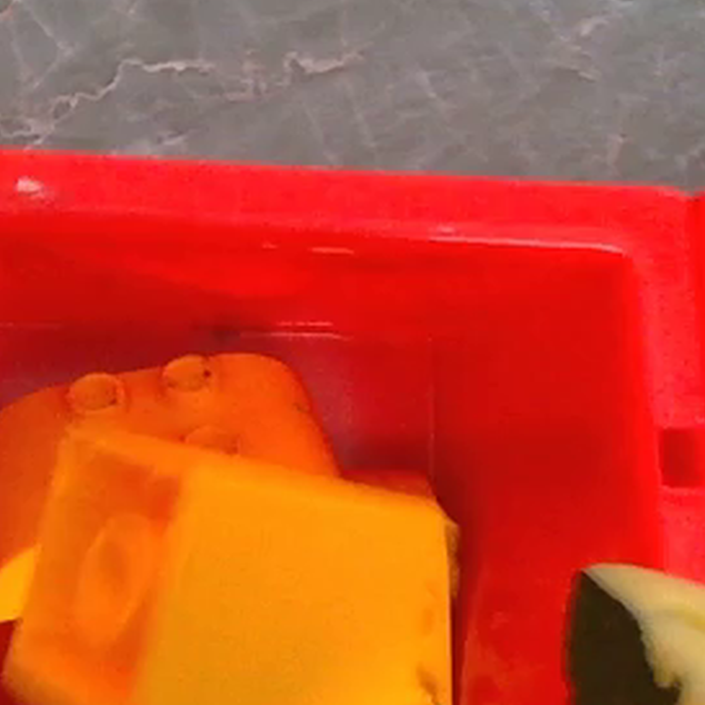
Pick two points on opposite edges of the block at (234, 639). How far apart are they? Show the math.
Real span ~ 6.3 cm
Endpoints: (29, 595), (450, 687)
Span in the image = sqrt((450 - 29)**2 + (687 - 595)**2) = 431 px
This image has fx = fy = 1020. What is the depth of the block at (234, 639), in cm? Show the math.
Depth = focal length * real span / span in the image = 1020 * 6.3 / 431 = 14.9 cm
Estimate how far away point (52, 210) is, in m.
0.121
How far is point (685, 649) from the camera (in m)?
0.073
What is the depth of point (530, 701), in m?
0.151
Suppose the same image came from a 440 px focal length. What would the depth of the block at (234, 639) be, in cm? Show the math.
Depth = focal length * real span / span in the image = 440 * 6.3 / 431 = 6.4 cm
